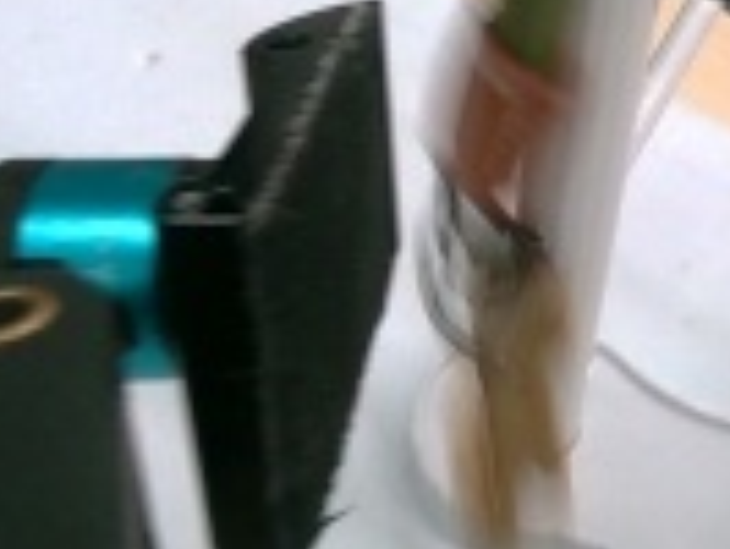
**What's the distance to the spot at x=145, y=244 from the camera position? Measure in inches. Digits only.**
3.4

**Checking: how far is the spot at x=68, y=414 from my camera right now? Measure in inches. Digits only.**
2.7

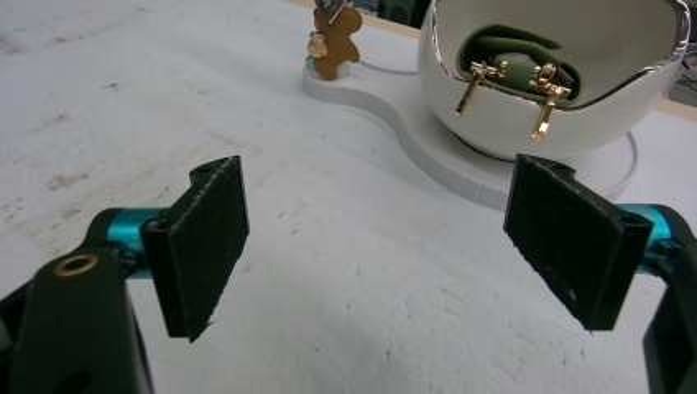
**What's the distance to the spot at x=181, y=240 from the camera position? Measure in inches. Digits only.**
2.9

**Checking: how far is the green cushion at x=515, y=66 from my camera right now? Measure in inches. Digits only.**
6.9

